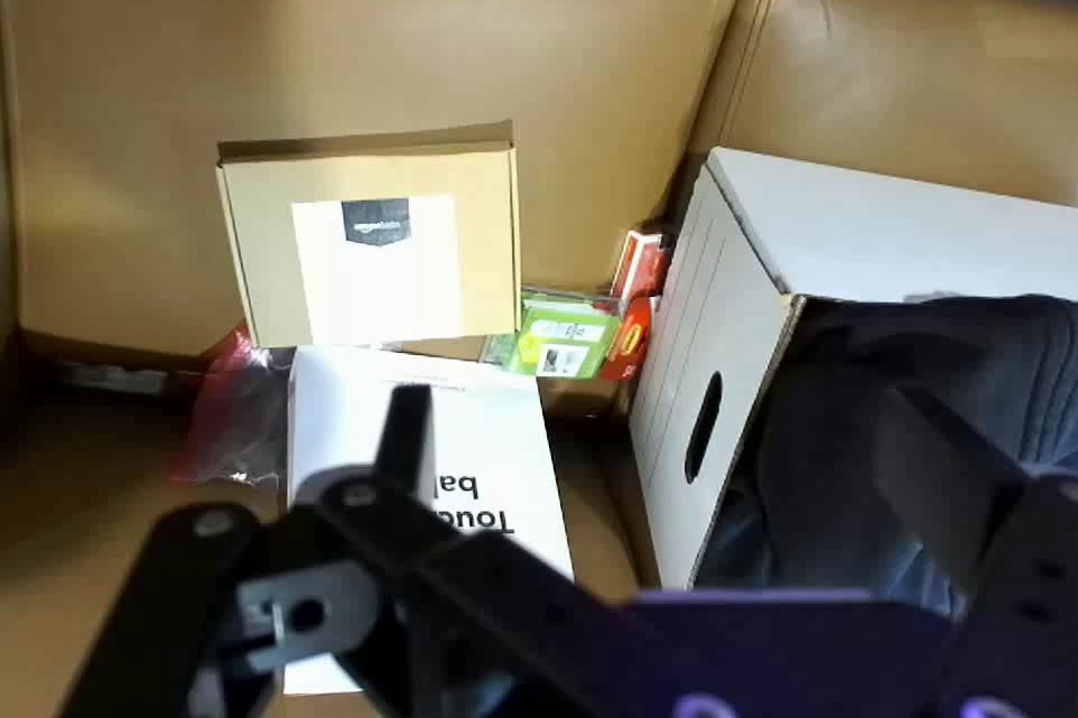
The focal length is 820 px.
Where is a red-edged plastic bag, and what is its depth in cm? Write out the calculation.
Position in the image: (235, 445)
Edge pixels: (196, 398), (285, 427)
Size in pixels = √((285 − 196)² + (427 − 398)²) = 94 px
Physical size ≈ 8.9 cm
Distance = focal length × physical size ÷ size in pixels = 820 × 8.9 ÷ 94 = 77.6 cm
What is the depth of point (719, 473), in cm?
58.5
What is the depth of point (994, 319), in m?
0.48
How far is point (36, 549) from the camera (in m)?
0.63
